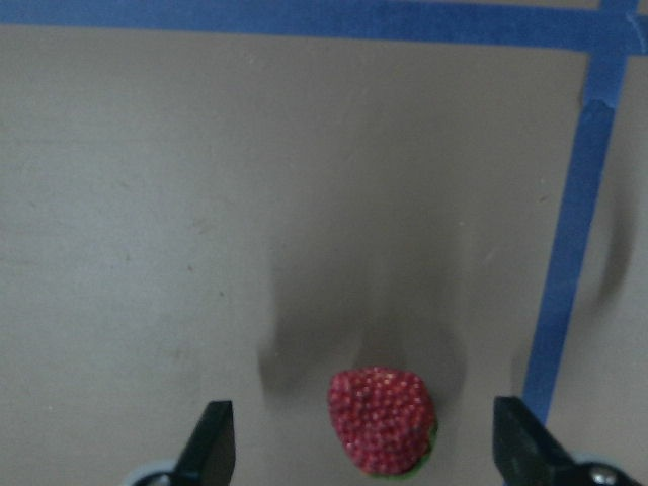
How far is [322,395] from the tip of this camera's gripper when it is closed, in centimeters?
1.5

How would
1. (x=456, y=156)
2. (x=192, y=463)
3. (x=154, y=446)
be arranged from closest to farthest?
(x=192, y=463) < (x=456, y=156) < (x=154, y=446)

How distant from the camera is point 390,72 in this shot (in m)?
0.130

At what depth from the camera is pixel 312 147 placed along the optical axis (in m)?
0.136

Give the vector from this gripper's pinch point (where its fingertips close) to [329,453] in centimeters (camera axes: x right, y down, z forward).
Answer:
(-1.1, 1.7, 0.7)

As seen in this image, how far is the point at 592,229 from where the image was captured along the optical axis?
0.460ft

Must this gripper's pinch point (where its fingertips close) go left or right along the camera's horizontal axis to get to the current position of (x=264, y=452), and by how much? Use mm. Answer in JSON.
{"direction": "left", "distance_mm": 34}

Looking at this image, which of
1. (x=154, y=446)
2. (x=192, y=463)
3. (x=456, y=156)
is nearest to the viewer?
(x=192, y=463)

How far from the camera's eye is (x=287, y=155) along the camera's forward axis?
0.137m

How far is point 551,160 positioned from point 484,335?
5.8 cm

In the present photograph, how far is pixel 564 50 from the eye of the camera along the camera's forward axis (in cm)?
12.6

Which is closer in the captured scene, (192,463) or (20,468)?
(192,463)

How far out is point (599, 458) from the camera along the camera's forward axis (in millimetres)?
163

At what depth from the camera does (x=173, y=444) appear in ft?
0.554

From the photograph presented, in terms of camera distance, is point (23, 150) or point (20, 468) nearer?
point (23, 150)

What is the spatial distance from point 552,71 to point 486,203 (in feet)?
0.129

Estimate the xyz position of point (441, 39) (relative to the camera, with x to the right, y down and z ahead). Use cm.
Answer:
(3.1, -5.5, 12.7)

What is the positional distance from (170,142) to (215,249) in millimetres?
35

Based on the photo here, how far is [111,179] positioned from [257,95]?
0.051 metres

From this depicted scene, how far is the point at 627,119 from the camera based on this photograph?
13.1 cm

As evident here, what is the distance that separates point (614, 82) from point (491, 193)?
4.3 cm

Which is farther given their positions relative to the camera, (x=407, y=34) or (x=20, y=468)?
(x=20, y=468)

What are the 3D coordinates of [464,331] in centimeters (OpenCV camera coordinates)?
(4.5, 2.8, 15.2)

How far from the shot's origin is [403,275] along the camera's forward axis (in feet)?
0.482

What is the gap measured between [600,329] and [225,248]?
0.122 metres

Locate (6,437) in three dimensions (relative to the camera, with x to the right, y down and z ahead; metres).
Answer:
(-0.117, 0.071, 0.171)

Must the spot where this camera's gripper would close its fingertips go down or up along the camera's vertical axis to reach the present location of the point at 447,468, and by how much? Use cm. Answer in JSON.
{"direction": "down", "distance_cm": 2.2}
